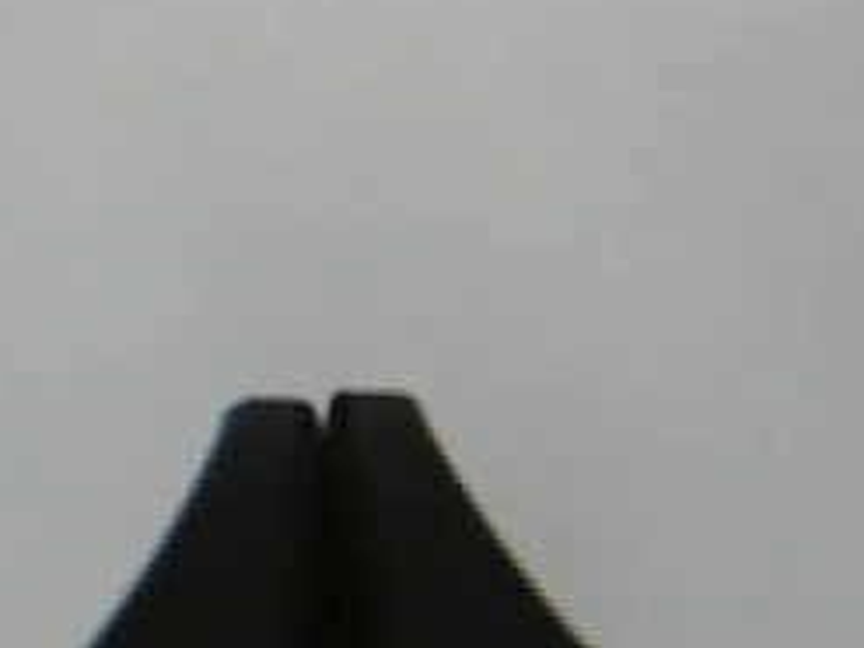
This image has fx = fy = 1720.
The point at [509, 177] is 0 mm above the countertop.
